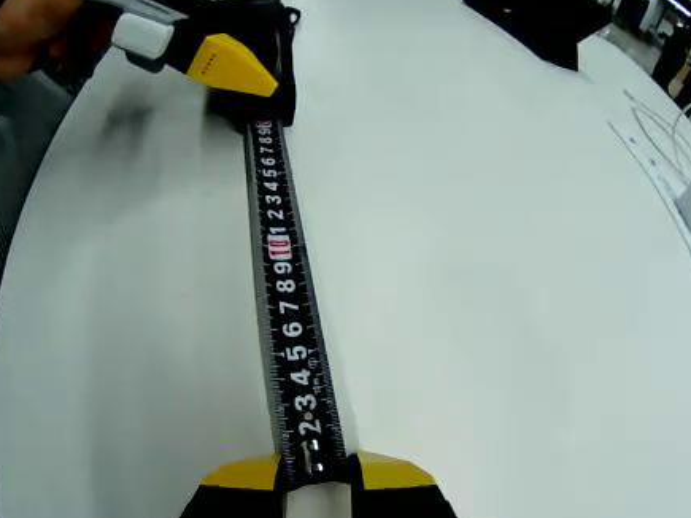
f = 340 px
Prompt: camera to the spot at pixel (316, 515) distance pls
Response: 104 millimeters.

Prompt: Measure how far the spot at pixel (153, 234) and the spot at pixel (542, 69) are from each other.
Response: 447 millimeters.

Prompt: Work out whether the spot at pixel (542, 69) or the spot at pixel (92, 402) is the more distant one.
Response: The spot at pixel (542, 69).

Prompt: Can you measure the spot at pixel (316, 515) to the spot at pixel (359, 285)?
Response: 103 millimeters.

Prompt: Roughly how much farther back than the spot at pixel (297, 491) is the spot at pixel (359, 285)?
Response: 47 millimeters.

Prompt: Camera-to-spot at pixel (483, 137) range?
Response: 221 millimeters.

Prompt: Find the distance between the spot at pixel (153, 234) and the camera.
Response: 164 millimeters.

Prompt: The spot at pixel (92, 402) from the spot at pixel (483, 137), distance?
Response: 290 millimeters.

